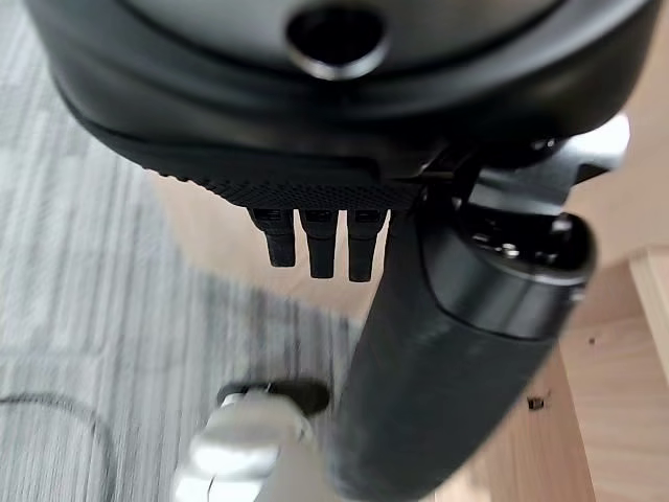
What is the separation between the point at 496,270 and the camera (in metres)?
0.057

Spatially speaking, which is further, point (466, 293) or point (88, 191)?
point (88, 191)

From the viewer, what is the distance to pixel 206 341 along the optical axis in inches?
22.54

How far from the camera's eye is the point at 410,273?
0.070m

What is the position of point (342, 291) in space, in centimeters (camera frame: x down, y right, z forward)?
(5.0, -1.2, 55.1)

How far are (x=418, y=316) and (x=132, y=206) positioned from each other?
71.6 cm

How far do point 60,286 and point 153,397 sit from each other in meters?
0.252

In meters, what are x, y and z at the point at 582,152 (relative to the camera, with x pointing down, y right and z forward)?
(-0.021, 0.045, 0.061)

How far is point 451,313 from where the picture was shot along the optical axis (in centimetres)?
6.3

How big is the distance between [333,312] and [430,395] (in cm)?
57.9

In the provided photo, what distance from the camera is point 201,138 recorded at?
5.4cm

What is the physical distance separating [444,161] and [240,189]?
0.047 meters

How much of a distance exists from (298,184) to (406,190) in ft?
0.080

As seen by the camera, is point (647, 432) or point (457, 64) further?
point (647, 432)

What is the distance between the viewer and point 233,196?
8.3 centimetres

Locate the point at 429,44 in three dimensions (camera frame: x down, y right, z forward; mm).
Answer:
(-30, 11, 44)

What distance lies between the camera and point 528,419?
55.9 centimetres

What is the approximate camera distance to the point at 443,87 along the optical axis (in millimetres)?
47

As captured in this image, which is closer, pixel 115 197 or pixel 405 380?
pixel 405 380

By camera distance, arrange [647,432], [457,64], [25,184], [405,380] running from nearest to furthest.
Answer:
[457,64]
[405,380]
[647,432]
[25,184]

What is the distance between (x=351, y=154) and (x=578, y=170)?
45 mm

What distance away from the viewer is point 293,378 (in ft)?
1.934

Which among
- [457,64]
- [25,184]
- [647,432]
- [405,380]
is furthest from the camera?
[25,184]
